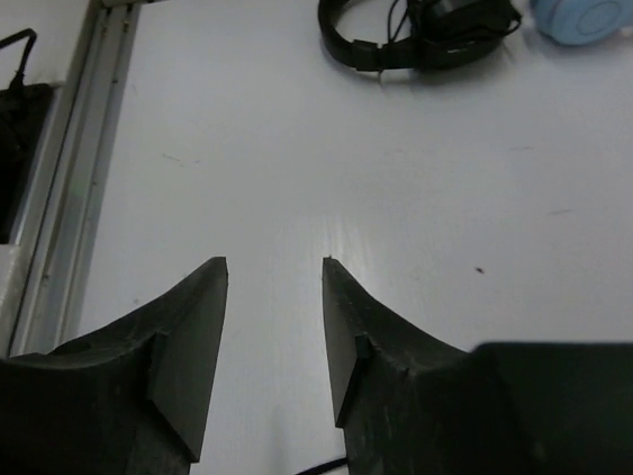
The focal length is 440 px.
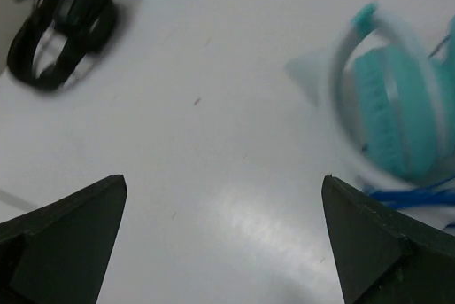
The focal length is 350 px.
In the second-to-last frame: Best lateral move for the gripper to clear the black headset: left.
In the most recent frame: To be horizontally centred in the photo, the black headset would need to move right.
